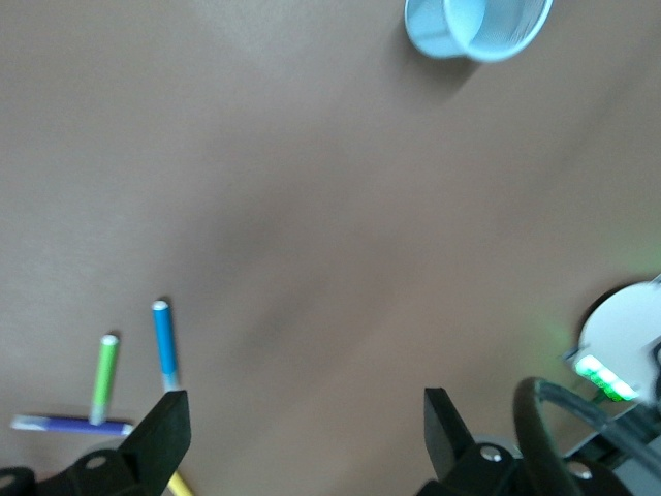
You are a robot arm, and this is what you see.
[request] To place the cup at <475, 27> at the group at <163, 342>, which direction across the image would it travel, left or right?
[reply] Left.
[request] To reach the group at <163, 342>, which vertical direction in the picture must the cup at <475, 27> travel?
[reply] Down.
